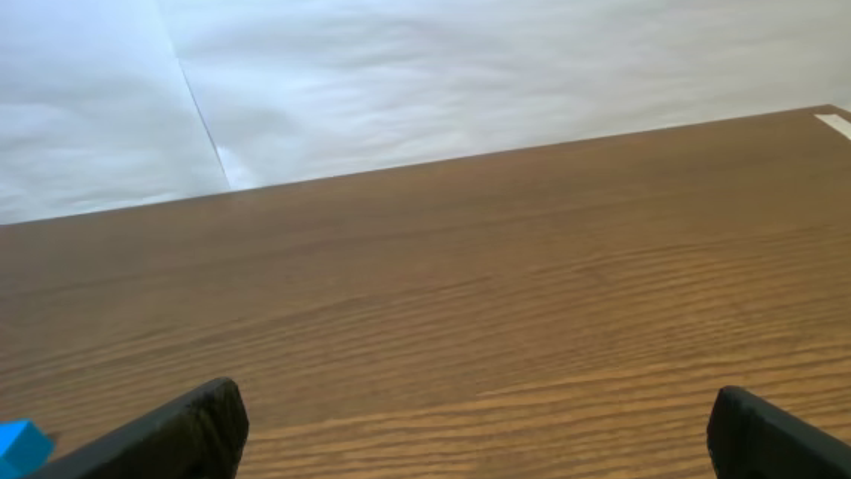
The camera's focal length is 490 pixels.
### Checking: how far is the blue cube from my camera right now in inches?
11.3 inches

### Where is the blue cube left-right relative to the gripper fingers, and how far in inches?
10.8 inches to the left

